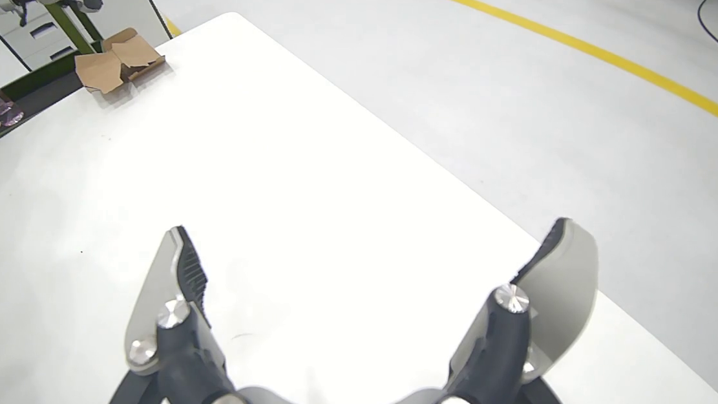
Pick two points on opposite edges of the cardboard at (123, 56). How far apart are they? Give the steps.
Actual size ≈ 14.0 cm
Edge pixels: (81, 80), (147, 43)
Size in pixels = √((147 - 81)² + (80 - 43)²) = 76 px
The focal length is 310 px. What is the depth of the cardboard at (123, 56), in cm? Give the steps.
Depth = focal length × actual size / size in pixels = 310 × 14.0 / 76 = 57.1 cm
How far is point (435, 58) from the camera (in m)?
1.46
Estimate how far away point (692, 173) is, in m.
1.03
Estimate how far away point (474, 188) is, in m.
1.08
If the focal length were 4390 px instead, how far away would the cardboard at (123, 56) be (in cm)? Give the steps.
Depth = focal length × actual size / size in pixels = 4390 × 14.0 / 76 = 808.7 cm
